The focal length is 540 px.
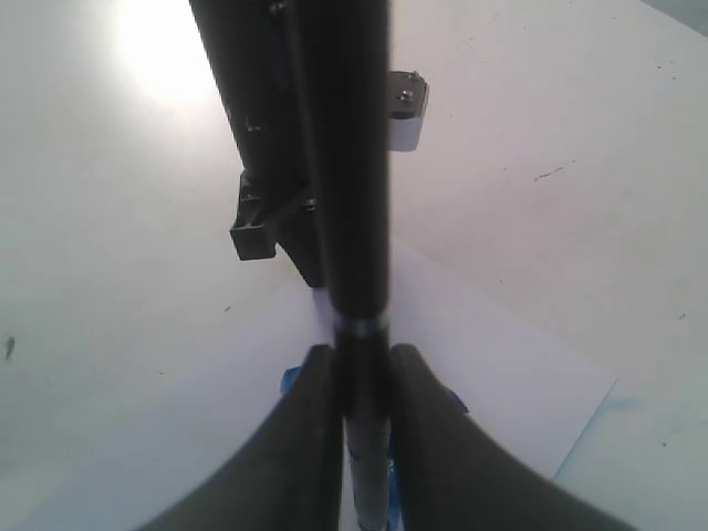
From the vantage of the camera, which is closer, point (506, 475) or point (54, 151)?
point (506, 475)

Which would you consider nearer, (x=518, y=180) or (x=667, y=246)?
(x=667, y=246)

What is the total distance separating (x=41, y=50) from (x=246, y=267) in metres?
0.46

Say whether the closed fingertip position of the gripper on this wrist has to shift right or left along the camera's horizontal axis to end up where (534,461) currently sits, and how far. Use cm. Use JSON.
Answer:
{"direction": "right", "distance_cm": 10.1}

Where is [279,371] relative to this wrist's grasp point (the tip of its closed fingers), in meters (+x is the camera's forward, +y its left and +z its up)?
(0.240, 0.050, -0.052)

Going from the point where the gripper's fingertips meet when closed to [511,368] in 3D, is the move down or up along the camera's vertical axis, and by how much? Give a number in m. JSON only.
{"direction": "down", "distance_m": 0.047}

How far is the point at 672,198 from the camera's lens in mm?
433

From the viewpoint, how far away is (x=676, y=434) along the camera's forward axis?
0.32 m

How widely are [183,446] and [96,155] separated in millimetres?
315

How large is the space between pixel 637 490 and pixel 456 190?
24.8 centimetres

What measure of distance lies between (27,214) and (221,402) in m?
0.27

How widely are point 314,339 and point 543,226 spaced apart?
198 mm

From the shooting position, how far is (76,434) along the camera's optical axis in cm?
34.3

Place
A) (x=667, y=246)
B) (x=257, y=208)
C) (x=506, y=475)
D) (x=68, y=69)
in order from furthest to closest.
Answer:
(x=68, y=69)
(x=667, y=246)
(x=257, y=208)
(x=506, y=475)

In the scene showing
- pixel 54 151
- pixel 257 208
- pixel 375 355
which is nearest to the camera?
pixel 375 355

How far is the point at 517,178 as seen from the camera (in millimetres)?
461

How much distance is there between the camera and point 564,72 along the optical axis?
0.56 metres

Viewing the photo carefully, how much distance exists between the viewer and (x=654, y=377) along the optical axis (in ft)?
1.11

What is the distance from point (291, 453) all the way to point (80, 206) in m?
0.47

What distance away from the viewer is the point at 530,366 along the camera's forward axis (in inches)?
13.72

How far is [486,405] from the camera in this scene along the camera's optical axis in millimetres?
335

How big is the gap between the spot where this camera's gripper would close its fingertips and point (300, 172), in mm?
229

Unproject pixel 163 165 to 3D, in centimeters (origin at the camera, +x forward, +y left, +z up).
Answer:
(50.7, 17.6, 7.1)

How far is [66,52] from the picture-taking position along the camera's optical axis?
65.8 cm

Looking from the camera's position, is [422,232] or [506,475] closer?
[506,475]

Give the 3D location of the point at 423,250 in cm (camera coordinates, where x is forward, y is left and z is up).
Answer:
(41.8, -5.4, -0.7)

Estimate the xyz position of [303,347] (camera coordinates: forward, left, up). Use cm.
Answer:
(37.0, 3.3, -7.2)
